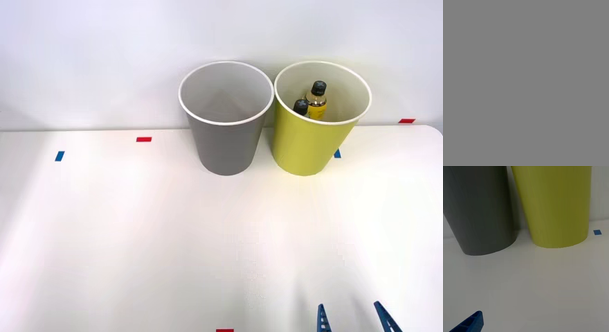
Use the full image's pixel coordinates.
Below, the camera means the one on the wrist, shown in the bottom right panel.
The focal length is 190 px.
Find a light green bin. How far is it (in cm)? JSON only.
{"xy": [556, 194], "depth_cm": 39.9}
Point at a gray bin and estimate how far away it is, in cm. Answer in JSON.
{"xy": [478, 207], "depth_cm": 42.7}
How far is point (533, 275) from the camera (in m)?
0.375
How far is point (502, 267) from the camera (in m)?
0.419
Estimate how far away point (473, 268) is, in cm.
43.5
